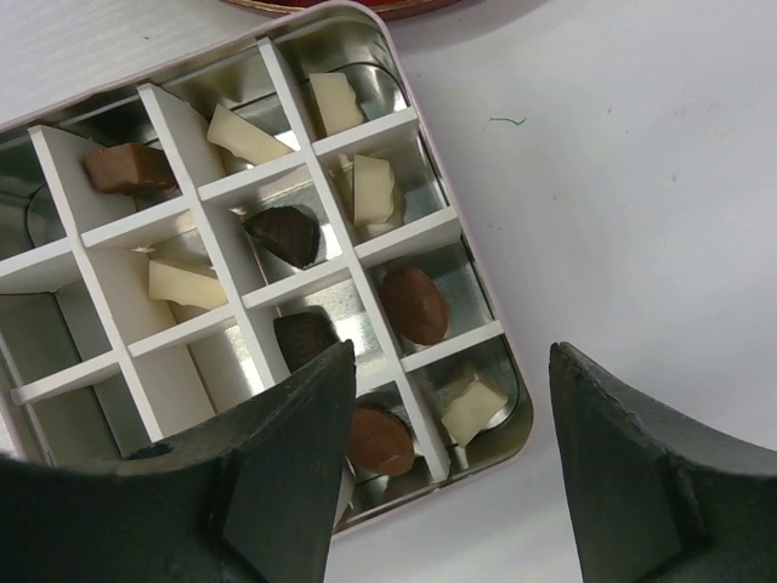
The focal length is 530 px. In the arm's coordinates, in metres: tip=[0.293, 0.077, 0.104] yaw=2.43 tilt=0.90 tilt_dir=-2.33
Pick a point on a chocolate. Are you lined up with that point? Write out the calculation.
Chocolate: at (128, 169)
Where the gripper would land if it went straight down: (444, 341)
Gap right in the picture ≈ -0.122 m
Gap up in the picture ≈ 0.065 m
Picture right, in the arm's axes = (cos(yaw), sin(yaw)) = (cos(2.43), sin(2.43)) = (-0.757, 0.653)
Picture up, in the arm's axes = (-sin(yaw), cos(yaw)) = (-0.653, -0.757)
Move = gap right × picture right + gap up × picture up = -0.122 × (-0.757, 0.653) + 0.065 × (-0.653, -0.757) = (0.050, -0.129) m
New position = tip + move = (0.293, 0.077) + (0.050, -0.129) = (0.343, -0.052) m
Length of the move = √(0.050² + (-0.129)²) = 0.138 m
Lined up (within 0.02 m)? 0.138 ≥ 0.02, so no
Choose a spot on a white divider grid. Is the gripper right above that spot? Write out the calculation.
White divider grid: at (149, 357)
Where the gripper would land if it went straight down: (444, 341)
Gap right in the picture ≈ -0.112 m
Gap up in the picture ≈ -0.007 m
Picture right, in the arm's axes = (cos(yaw), sin(yaw)) = (cos(2.43), sin(2.43)) = (-0.757, 0.653)
Picture up, in the arm's axes = (-sin(yaw), cos(yaw)) = (-0.653, -0.757)
Move = gap right × picture right + gap up × picture up = -0.112 × (-0.757, 0.653) + (-0.007) × (-0.653, -0.757) = (0.089, -0.068) m
New position = tip + move = (0.293, 0.077) + (0.089, -0.068) = (0.382, 0.009) m
Length of the move = √(0.089² + (-0.068)²) = 0.112 m
Lined up (within 0.02 m)? 0.112 ≥ 0.02, so no
